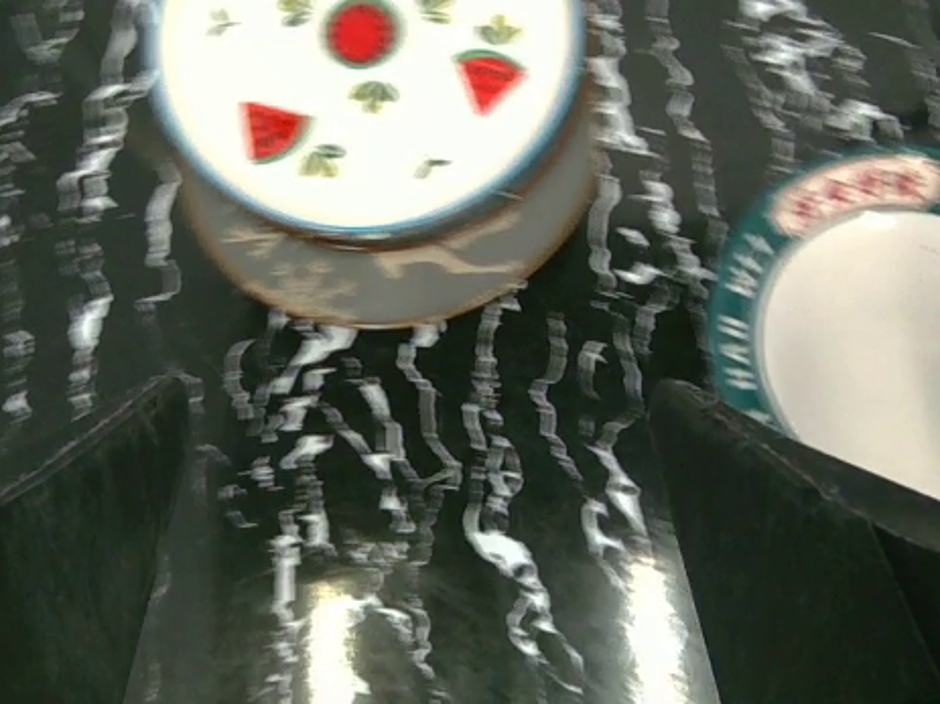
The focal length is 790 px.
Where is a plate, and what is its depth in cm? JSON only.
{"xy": [366, 47], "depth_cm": 38.9}
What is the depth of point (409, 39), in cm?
38.9
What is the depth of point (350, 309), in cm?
37.7
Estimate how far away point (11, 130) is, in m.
0.453
